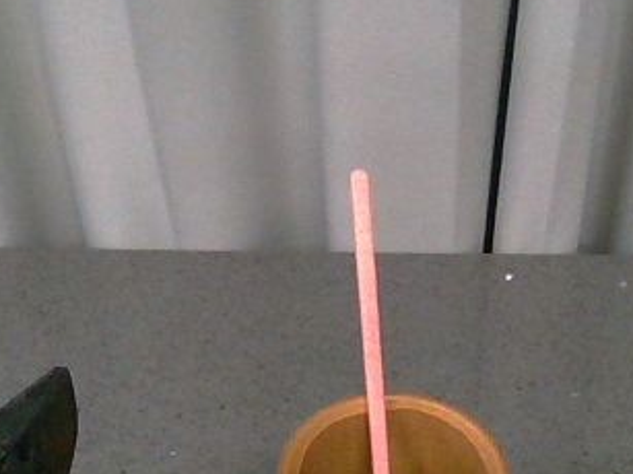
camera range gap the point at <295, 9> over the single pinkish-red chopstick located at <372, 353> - 263 millimetres
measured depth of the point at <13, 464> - 84 millimetres
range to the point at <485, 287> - 601 millimetres
